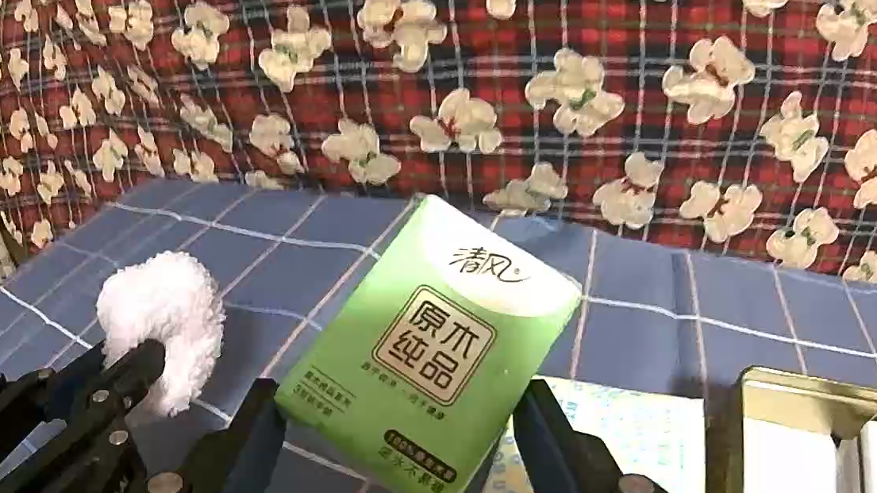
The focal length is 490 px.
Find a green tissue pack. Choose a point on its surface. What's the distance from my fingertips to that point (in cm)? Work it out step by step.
Where the fingertips would meet: at (401, 397), depth ≈ 12.9 cm
Green tissue pack: at (415, 380), depth ≈ 10.6 cm
Ahead = object depth − fingertip depth = 10.6 − 12.9 = -2.3 cm
Right of the fingertips ≈ 0.3 cm
Down from the fingertips ≈ -1.0 cm
Distance = √(ahead² + right² + down²) = √((-2.3)² + 0.3² + (-1.0)²) = 2.5 cm
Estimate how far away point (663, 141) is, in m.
0.34
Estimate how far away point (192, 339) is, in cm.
20.3
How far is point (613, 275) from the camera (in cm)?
35.5
